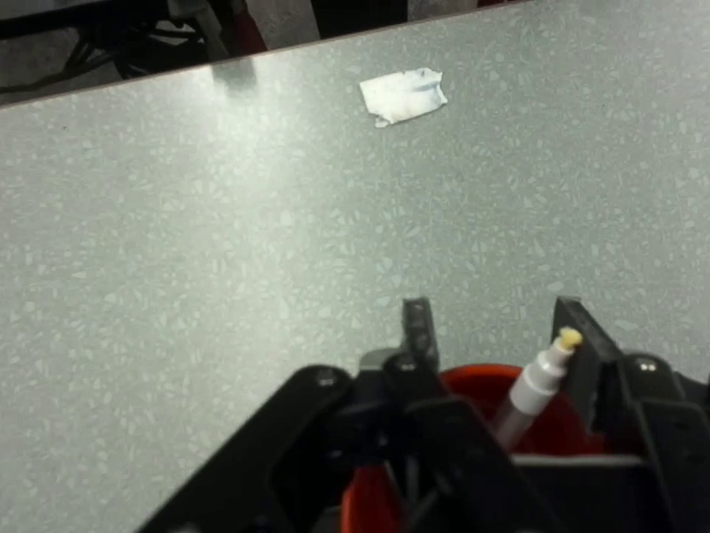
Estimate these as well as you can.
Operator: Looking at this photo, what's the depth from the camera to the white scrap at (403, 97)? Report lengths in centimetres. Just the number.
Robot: 26.9
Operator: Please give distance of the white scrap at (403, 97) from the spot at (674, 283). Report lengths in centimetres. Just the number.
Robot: 15.6
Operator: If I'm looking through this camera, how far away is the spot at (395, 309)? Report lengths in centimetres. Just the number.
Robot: 25.5
